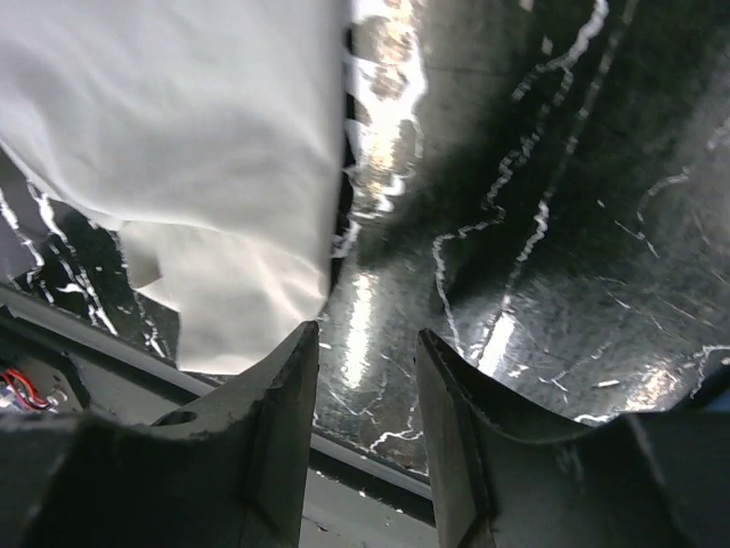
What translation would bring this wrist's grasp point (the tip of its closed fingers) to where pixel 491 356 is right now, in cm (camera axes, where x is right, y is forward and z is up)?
(4.4, 0.5, -0.7)

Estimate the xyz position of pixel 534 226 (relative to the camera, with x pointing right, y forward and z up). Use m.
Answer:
(0.045, 0.121, 0.014)

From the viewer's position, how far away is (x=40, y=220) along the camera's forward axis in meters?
0.219

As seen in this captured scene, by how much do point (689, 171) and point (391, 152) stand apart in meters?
0.071

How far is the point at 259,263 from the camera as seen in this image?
163mm

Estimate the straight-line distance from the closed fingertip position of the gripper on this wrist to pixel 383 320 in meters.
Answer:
0.017

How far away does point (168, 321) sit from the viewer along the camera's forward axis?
0.225 meters

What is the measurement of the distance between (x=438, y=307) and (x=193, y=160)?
0.312 ft

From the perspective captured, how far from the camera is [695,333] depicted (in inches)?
4.73

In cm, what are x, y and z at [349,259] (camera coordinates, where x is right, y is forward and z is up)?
(-0.7, 15.3, 0.7)

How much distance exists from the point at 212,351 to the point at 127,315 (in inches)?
3.34

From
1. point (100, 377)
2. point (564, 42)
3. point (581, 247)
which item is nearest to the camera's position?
point (564, 42)

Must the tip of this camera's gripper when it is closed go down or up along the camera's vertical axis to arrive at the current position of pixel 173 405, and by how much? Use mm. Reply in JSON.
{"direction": "down", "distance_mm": 61}

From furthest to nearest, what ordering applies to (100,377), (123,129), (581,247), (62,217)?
(100,377), (62,217), (123,129), (581,247)

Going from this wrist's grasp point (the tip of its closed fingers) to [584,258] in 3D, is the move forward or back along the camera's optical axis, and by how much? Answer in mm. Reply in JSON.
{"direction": "back", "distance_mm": 29}

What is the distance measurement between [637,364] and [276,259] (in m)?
0.120

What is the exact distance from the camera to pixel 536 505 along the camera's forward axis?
0.167 feet

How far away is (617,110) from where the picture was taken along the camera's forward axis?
0.098m

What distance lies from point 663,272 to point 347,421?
0.150 m

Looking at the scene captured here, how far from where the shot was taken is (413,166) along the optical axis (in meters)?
0.124

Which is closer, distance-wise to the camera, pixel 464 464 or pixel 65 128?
pixel 464 464

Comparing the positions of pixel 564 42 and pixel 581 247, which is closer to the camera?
pixel 564 42

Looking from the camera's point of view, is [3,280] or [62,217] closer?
[62,217]

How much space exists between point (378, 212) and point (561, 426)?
0.280 feet

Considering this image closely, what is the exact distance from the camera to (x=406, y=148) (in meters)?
0.122

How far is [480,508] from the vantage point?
64 millimetres

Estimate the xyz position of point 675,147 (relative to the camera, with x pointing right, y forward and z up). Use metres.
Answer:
(0.067, 0.097, 0.029)
